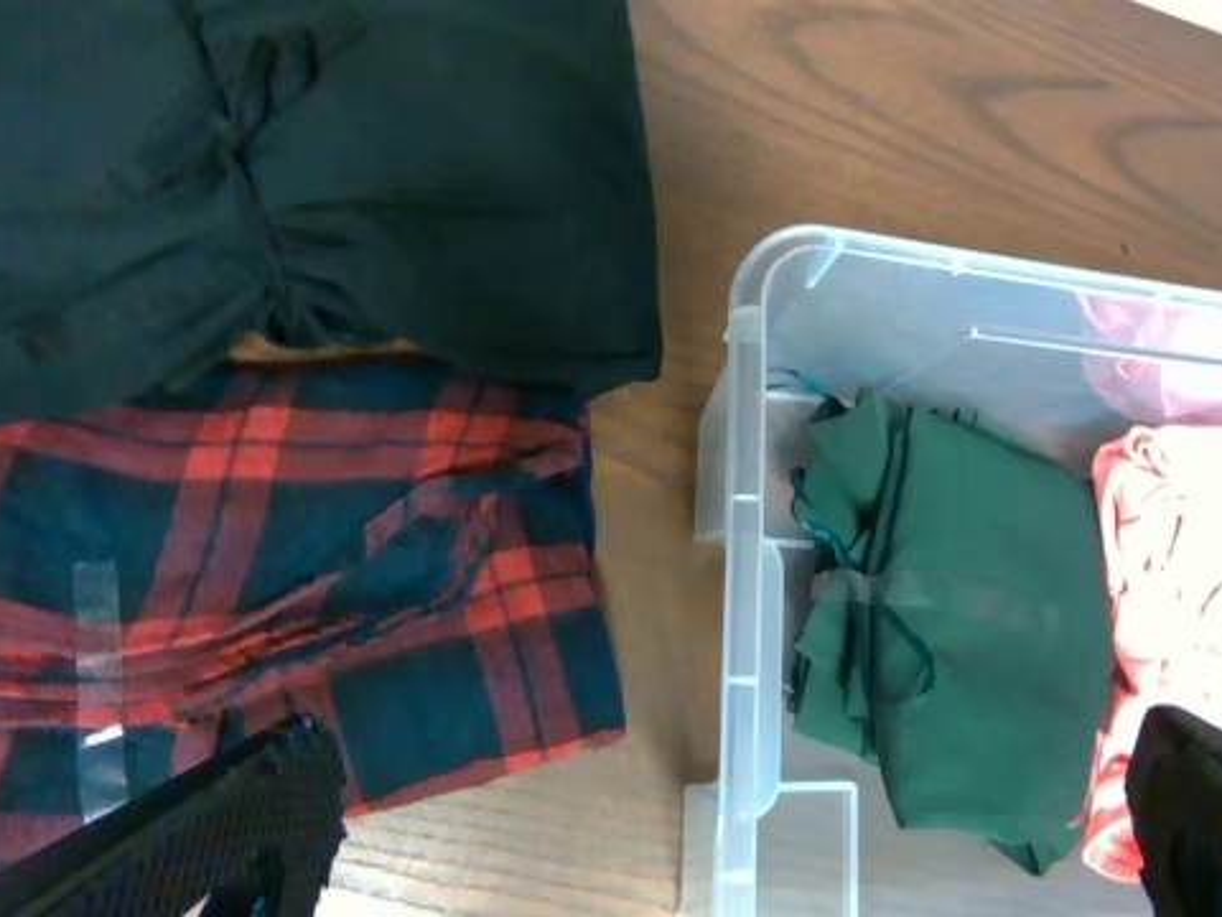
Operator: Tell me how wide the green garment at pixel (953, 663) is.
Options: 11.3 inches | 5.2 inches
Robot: 5.2 inches
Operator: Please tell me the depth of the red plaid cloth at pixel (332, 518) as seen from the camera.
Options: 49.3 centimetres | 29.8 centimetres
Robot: 29.8 centimetres
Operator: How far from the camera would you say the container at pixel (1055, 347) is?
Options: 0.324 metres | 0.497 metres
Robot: 0.324 metres
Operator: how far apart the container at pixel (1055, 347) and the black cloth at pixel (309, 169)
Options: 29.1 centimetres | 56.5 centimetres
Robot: 29.1 centimetres
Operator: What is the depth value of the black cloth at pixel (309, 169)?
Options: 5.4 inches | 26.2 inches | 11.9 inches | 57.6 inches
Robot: 11.9 inches
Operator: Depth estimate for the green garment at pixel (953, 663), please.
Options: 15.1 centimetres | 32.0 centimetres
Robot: 32.0 centimetres
